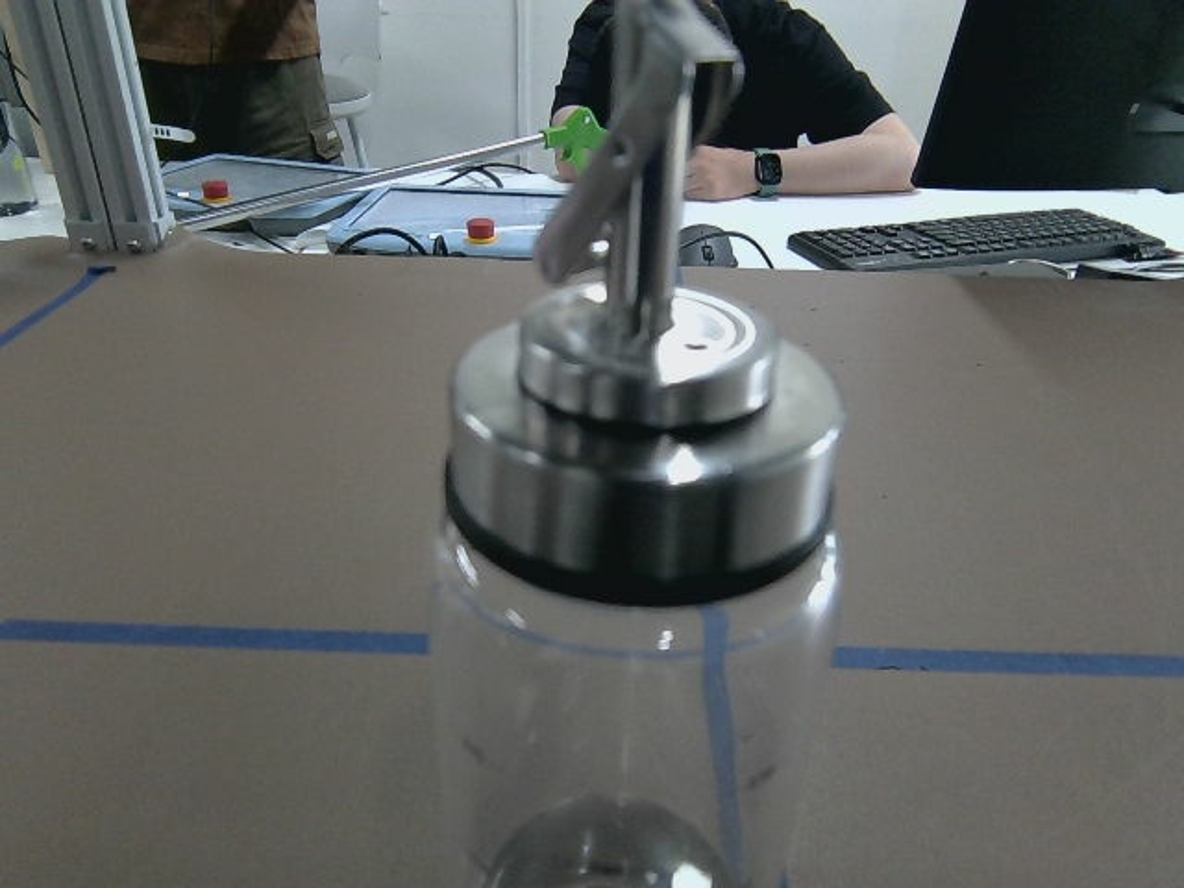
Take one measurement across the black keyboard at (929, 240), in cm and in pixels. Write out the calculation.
True size ≈ 44.8 cm
Opposite edges: (789, 246), (1142, 233)
Size in pixels = √((1142 - 789)² + (246 - 233)²) = 353 px
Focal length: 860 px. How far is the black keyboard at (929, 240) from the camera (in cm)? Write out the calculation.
Distance from the camera = focal length · true size / size in pixels = 860 · 44.8 / 353 = 109.1 cm
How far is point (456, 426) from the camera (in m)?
0.105
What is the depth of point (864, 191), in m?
1.229
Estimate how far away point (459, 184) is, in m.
1.143
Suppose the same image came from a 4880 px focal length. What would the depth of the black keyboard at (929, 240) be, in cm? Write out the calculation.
Distance from the camera = focal length · true size / size in pixels = 4880 · 44.8 / 353 = 619.3 cm
